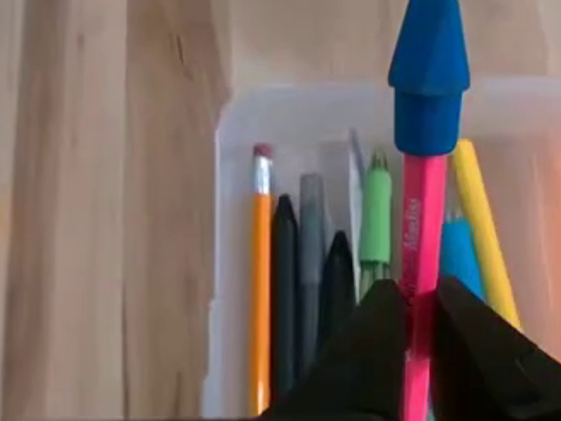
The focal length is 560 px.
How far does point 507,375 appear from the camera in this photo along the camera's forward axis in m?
0.063

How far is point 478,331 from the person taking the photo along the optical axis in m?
0.075

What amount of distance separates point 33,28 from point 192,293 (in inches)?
5.25

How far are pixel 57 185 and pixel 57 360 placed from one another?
0.067 m

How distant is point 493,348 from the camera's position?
7.0 centimetres

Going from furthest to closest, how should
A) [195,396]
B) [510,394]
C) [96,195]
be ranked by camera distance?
[96,195] > [195,396] > [510,394]

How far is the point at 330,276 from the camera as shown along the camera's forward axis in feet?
0.662

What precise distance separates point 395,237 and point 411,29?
0.119 m

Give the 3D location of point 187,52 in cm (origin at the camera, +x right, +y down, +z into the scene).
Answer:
(-3.8, -6.7, 23.9)

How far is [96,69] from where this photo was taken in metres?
0.241

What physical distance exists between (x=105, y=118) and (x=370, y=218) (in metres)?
0.116

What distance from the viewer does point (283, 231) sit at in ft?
0.675

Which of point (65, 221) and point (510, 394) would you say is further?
point (65, 221)

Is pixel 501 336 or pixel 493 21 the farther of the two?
pixel 493 21

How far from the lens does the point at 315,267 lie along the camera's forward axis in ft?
0.667

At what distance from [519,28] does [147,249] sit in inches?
7.11

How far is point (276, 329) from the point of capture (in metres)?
0.198

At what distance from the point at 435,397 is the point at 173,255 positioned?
151 millimetres

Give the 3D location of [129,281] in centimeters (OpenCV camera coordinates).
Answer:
(-5.6, 2.7, 22.0)

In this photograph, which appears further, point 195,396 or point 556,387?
point 195,396

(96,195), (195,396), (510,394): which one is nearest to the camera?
(510,394)

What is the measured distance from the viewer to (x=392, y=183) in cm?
20.7

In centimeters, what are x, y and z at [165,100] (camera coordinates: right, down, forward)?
(-4.6, -4.5, 23.5)
